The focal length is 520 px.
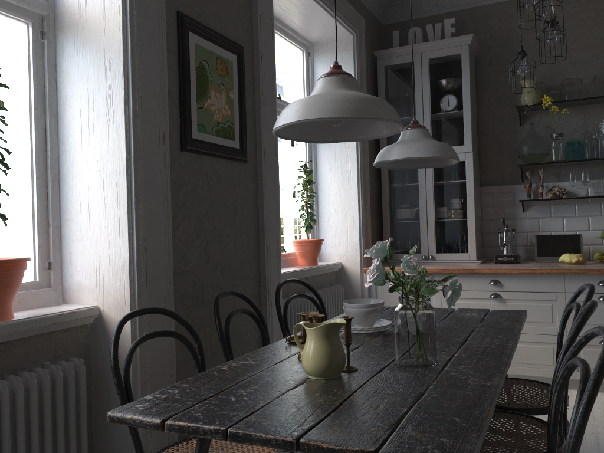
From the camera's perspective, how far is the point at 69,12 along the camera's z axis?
212 centimetres

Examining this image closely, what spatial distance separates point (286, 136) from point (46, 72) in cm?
120

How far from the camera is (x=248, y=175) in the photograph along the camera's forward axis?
2.79 metres

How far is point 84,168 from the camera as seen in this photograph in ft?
6.85

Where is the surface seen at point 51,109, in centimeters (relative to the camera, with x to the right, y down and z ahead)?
(-111, -48, 213)

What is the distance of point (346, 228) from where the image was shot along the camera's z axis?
4.33m

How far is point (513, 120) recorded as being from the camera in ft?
15.0

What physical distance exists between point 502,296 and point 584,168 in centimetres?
142

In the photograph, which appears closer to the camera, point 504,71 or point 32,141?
point 32,141

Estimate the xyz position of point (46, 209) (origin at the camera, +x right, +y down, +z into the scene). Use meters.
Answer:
(-1.13, -0.07, 2.13)

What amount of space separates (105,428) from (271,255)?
121 centimetres

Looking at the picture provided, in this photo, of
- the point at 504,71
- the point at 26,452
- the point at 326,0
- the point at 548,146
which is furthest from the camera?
the point at 504,71

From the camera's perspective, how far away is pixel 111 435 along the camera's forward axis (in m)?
2.04

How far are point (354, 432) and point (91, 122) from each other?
160 centimetres

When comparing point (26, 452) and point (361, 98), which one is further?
point (26, 452)

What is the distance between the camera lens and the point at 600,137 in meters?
4.24

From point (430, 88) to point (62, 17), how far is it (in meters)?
3.10

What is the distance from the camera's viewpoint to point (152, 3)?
6.95 ft

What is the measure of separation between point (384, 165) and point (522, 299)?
1.92m

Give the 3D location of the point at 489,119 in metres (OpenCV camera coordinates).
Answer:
(1.47, -0.96, 4.67)

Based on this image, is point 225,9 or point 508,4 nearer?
point 225,9

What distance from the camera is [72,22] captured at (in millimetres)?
2111

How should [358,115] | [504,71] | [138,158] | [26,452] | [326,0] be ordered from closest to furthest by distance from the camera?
[358,115] → [26,452] → [138,158] → [326,0] → [504,71]
